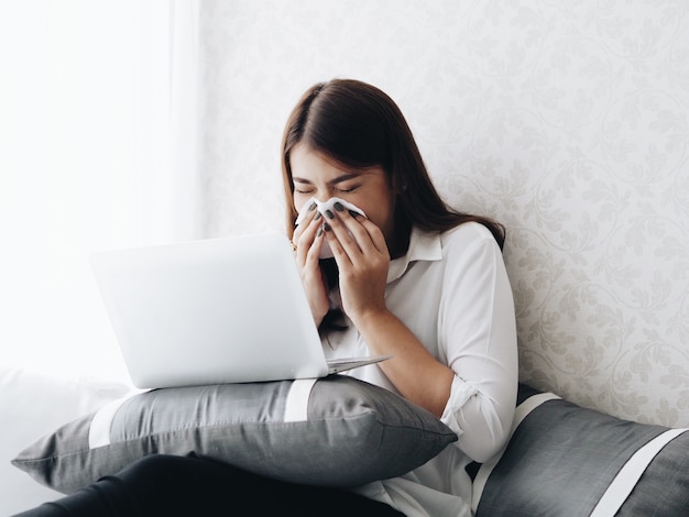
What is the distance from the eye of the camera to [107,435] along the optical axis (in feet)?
3.73

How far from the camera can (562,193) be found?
1.46m

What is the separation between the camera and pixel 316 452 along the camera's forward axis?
3.40ft

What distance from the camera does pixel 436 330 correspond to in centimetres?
147

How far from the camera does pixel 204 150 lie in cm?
214

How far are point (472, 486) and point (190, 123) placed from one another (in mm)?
1255

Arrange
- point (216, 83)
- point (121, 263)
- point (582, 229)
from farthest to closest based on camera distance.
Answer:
1. point (216, 83)
2. point (582, 229)
3. point (121, 263)

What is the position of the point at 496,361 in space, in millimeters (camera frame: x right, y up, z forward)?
(258, -174, 1311)

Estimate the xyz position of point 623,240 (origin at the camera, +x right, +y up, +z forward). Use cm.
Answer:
(50, 3, 138)

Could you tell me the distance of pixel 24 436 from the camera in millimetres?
1306

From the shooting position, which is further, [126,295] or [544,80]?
[544,80]

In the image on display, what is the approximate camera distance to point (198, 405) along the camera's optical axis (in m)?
1.11

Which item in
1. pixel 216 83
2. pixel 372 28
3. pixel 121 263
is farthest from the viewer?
pixel 216 83

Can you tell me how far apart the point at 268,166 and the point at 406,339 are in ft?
2.61

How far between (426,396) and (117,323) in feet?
1.71

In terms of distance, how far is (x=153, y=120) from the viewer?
2012mm

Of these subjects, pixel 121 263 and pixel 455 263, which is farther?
pixel 455 263

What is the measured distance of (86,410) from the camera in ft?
4.57

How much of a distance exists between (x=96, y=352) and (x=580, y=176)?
3.81ft

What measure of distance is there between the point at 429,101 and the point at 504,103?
0.65 ft

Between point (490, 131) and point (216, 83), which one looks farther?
point (216, 83)

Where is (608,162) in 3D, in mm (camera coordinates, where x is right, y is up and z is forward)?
(475, 174, 1396)

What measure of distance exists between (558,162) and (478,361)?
43 cm
